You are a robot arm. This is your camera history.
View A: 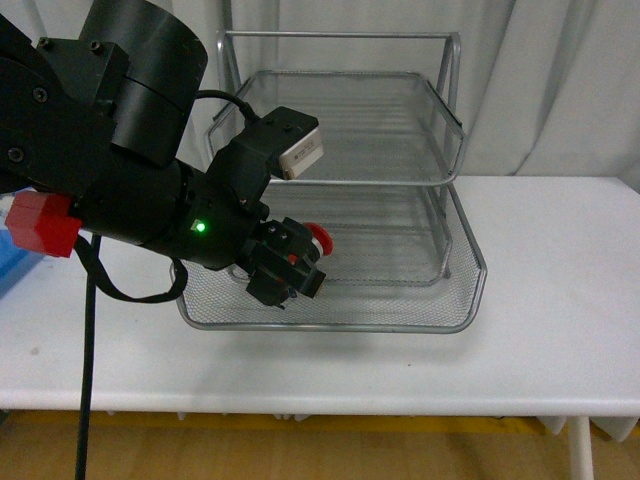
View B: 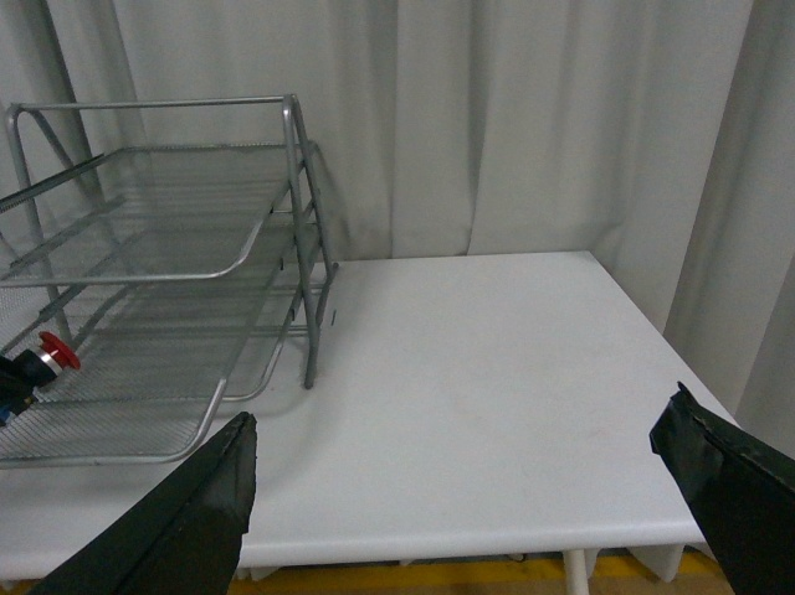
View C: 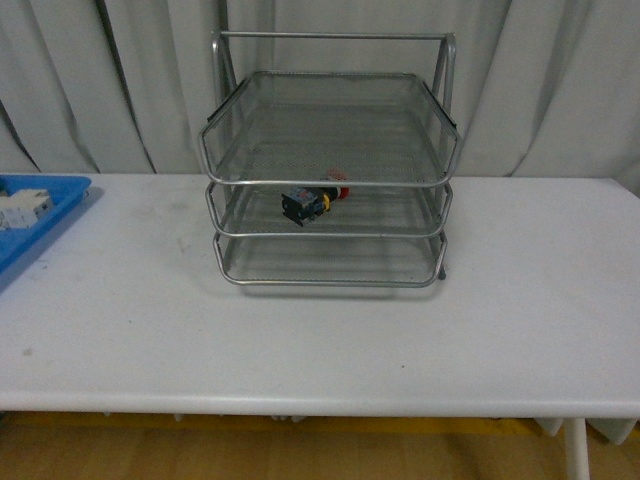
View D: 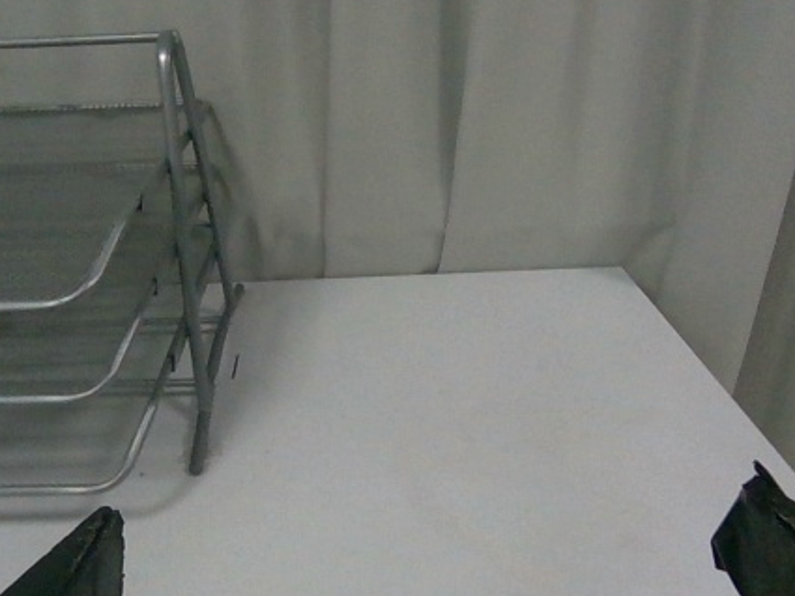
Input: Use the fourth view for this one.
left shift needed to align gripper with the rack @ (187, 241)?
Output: Yes
